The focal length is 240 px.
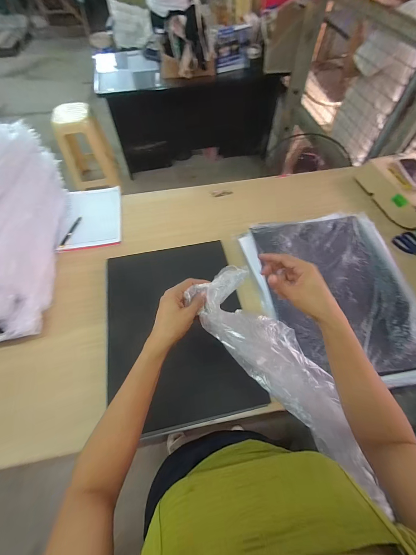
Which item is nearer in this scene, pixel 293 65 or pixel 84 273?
pixel 84 273

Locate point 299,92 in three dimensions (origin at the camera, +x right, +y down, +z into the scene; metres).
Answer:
(0.720, -1.452, 1.906)

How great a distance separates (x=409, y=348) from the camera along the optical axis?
63.0 centimetres

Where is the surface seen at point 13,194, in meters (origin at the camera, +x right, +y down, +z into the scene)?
(-0.520, -0.221, 0.649)

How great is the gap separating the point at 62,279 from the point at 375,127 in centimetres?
164.7

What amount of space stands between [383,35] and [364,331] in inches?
55.33

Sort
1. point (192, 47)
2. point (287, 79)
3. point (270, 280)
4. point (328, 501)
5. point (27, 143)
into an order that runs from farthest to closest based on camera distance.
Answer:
point (287, 79), point (192, 47), point (27, 143), point (270, 280), point (328, 501)

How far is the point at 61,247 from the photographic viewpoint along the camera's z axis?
844 mm

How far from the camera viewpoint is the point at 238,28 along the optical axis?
6.102ft

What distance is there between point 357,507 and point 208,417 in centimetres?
41.9

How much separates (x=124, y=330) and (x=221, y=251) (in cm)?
41.1

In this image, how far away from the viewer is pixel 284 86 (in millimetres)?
2263

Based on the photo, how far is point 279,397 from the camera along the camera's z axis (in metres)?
0.383

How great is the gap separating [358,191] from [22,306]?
1.254 m

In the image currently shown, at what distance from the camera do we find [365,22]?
3.948ft

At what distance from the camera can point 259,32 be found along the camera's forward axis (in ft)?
6.327

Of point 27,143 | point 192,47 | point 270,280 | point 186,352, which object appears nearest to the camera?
point 270,280

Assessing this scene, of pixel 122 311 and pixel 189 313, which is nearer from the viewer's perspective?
pixel 189 313

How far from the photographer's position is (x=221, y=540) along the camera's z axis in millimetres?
200

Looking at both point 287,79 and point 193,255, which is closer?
point 193,255

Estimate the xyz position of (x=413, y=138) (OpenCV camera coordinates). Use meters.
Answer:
(0.902, -0.613, 1.069)

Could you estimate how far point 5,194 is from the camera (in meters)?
0.630

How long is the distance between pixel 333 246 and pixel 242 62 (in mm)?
2122
